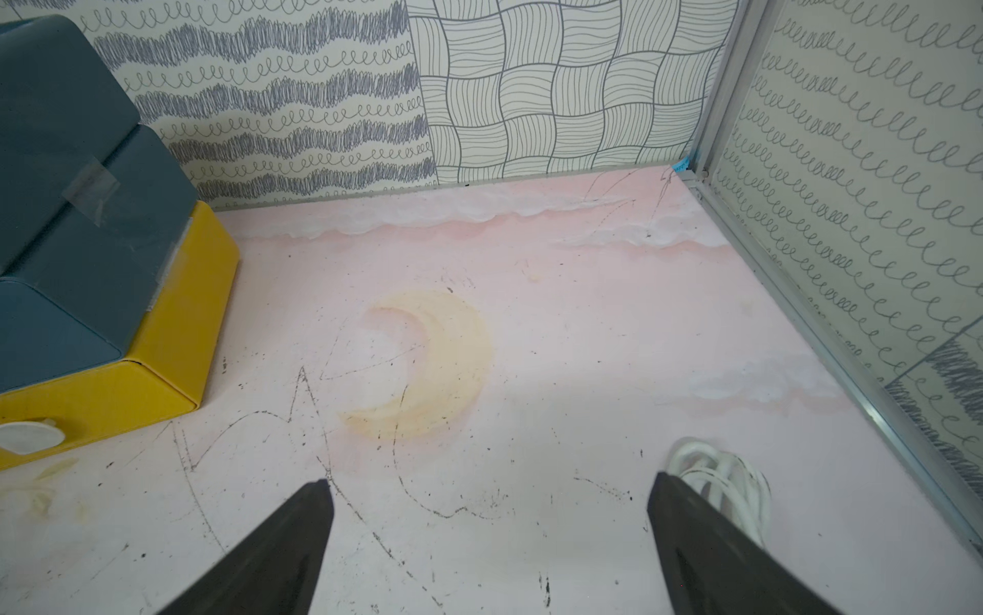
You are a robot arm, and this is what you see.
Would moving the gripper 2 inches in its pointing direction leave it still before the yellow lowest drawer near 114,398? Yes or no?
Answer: yes
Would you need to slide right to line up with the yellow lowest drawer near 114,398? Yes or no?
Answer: no
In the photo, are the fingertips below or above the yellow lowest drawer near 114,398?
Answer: below
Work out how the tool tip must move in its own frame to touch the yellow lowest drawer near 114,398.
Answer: left: 11.0 inches; down: 3.5 inches; forward: 5.3 inches
